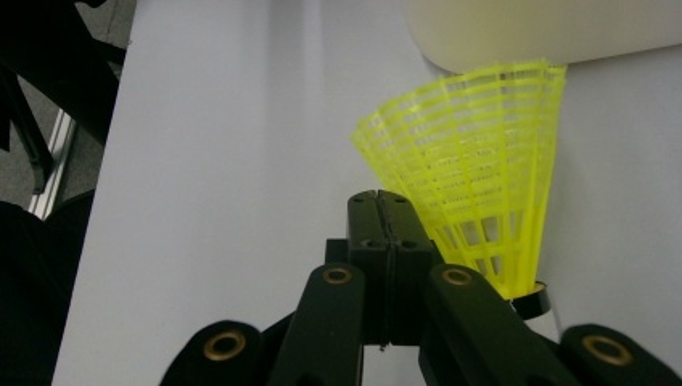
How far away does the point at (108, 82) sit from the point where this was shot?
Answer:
About 324 mm.
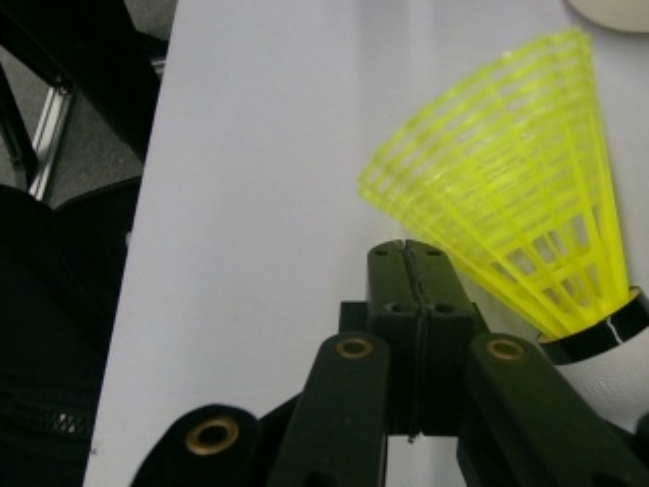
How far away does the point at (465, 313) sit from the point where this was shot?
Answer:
About 72 mm.
